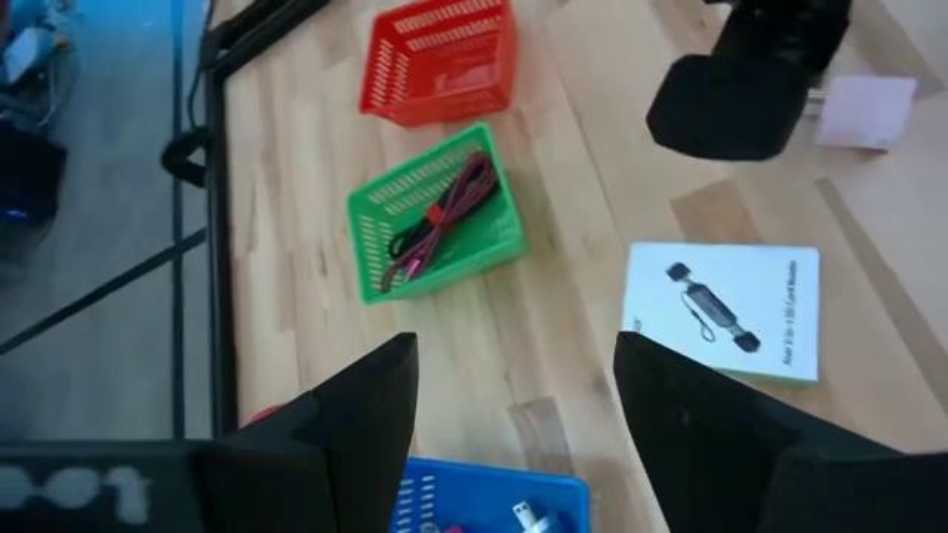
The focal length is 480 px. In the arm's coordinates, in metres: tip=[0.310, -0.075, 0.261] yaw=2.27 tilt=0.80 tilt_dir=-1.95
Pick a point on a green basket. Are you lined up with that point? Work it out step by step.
Green basket: pixel (390, 202)
Spot straight below the gripper: (661, 411)
Offset right in the picture ≈ -0.220 m
Offset up in the picture ≈ 0.197 m
Picture right, in the arm's axes = (cos(yaw), sin(yaw)) = (cos(2.27), sin(2.27)) = (-0.644, 0.765)
Picture up, in the arm's axes = (-sin(yaw), cos(yaw)) = (-0.765, -0.644)
Move = offset right × picture right + offset up × picture up = -0.220 × (-0.644, 0.765) + 0.197 × (-0.765, -0.644) = (-0.009, -0.295) m
Target = tip + move = (0.310, -0.075) + (-0.009, -0.295) = (0.301, -0.370) m
Length of the move = √((-0.009)² + (-0.295)²) = 0.295 m
Lined up (within 0.02 m)? 0.295 ≥ 0.02, so no
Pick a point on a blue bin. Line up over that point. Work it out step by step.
Blue bin: pixel (452, 493)
Spot straight below the gripper: (661, 411)
Offset right in the picture ≈ -0.166 m
Offset up in the picture ≈ -0.060 m
Picture right, in the arm's axes = (cos(yaw), sin(yaw)) = (cos(2.27), sin(2.27)) = (-0.644, 0.765)
Picture up, in the arm's axes = (-sin(yaw), cos(yaw)) = (-0.765, -0.644)
Move = offset right × picture right + offset up × picture up = -0.166 × (-0.644, 0.765) + (-0.060) × (-0.765, -0.644) = (0.153, -0.088) m
Target = tip + move = (0.310, -0.075) + (0.153, -0.088) = (0.463, -0.163) m
Length of the move = √(0.153² + (-0.088)²) = 0.177 m
Lined up to begin with (within 0.02 m)? 0.177 ≥ 0.02, so no
